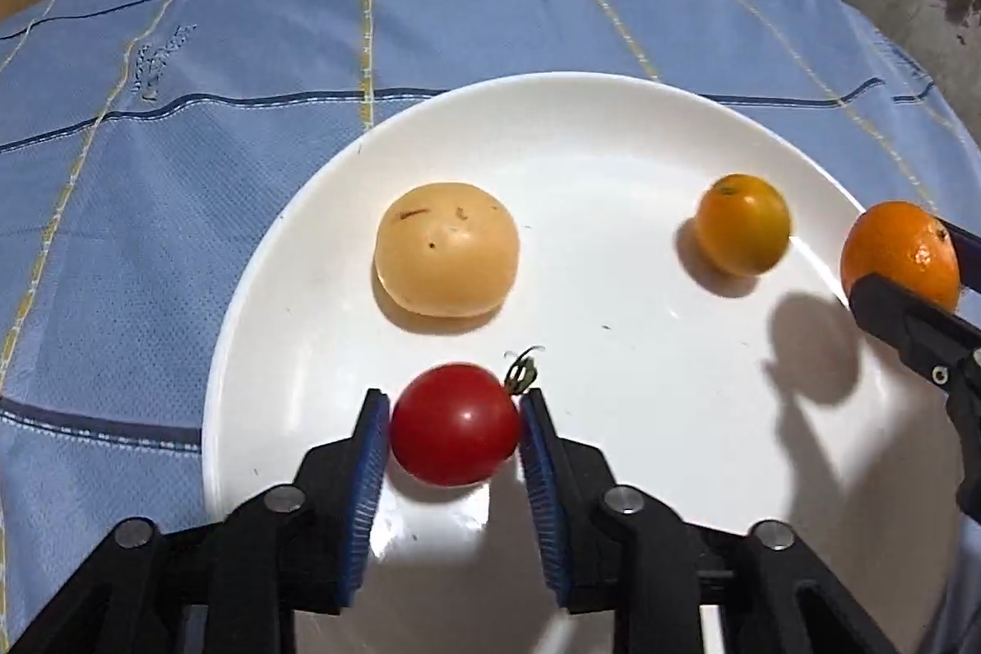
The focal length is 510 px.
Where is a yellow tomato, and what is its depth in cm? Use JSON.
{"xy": [744, 224], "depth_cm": 14.9}
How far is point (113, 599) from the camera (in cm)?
4.9
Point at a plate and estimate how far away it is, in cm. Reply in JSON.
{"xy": [625, 126], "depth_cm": 18.7}
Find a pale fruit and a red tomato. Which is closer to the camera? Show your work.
Pale fruit: pixel (446, 249), depth: about 13.7 cm
Red tomato: pixel (456, 424), depth: about 10.3 cm
Compare the depths: 10.3 < 13.7
Answer: red tomato
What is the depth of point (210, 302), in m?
0.166
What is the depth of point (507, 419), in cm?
10.8
